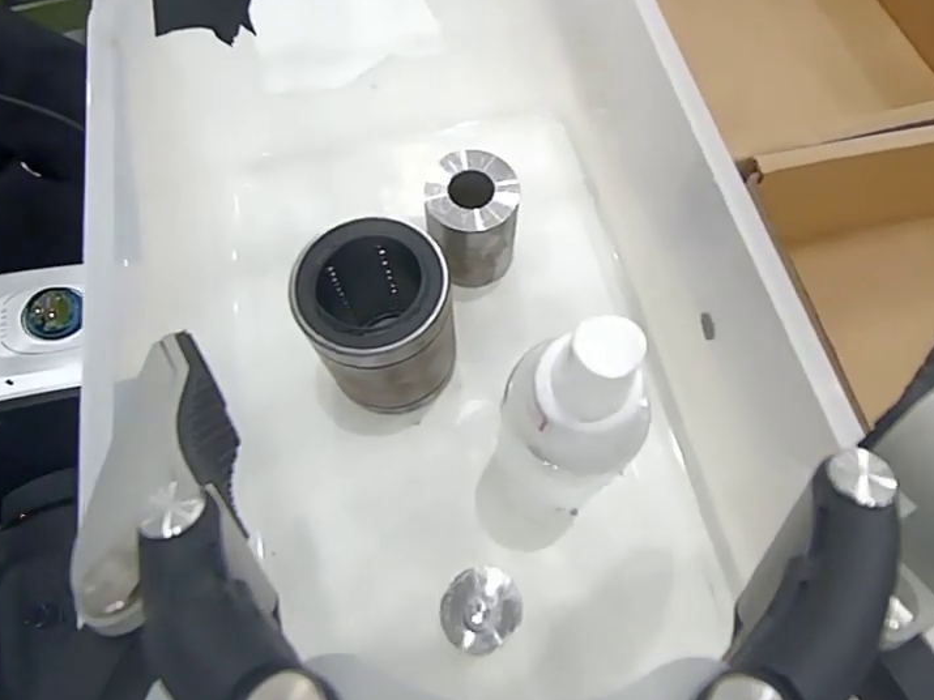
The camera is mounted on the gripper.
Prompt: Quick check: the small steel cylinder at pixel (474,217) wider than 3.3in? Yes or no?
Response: No.

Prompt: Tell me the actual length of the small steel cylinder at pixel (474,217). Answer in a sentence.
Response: The maximum extent of the small steel cylinder at pixel (474,217) is roughly 6.0cm.

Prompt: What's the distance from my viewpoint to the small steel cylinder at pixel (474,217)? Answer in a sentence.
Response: From where the picture was taken, the small steel cylinder at pixel (474,217) is about 23.9cm away.

